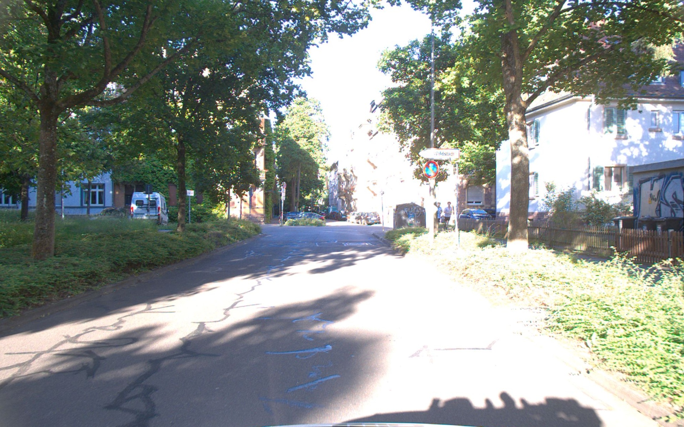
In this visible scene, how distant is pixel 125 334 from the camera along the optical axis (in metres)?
7.48

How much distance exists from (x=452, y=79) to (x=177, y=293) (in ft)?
24.3

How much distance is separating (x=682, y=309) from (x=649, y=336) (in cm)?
64

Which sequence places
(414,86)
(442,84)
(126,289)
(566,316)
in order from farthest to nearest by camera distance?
1. (414,86)
2. (442,84)
3. (126,289)
4. (566,316)

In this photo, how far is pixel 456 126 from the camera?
21.3 metres

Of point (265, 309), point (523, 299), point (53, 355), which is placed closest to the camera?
point (53, 355)

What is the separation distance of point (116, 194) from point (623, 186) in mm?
45230

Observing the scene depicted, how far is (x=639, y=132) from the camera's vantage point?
1150 inches

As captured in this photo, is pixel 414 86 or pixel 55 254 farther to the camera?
pixel 414 86

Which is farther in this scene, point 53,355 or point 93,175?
point 93,175

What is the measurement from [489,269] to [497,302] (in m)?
1.87

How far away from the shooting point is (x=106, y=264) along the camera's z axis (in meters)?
12.3

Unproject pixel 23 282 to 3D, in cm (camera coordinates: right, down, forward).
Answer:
(-495, 106, 878)

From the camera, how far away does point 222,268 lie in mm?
16241

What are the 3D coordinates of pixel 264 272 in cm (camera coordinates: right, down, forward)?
(-215, 153, 1486)

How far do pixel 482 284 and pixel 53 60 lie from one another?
8.87m

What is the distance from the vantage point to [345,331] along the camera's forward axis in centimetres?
761

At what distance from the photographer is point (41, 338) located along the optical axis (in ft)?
23.8

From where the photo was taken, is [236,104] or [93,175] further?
[236,104]

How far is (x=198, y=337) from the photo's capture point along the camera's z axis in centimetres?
708

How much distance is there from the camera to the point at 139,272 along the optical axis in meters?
13.8

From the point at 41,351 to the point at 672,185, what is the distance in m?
18.4

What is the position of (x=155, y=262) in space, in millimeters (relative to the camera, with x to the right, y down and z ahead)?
(-4972, 1286, 14883)
